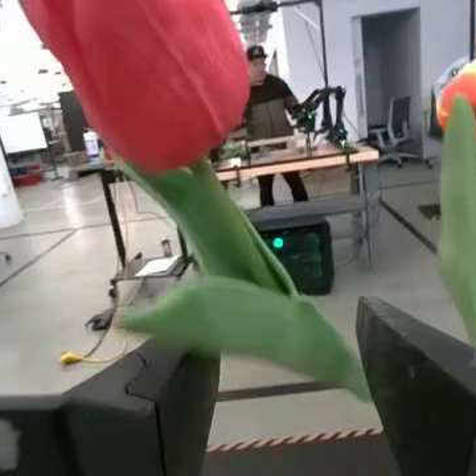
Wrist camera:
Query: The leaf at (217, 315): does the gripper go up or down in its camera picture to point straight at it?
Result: up
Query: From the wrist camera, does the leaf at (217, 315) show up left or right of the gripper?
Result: left
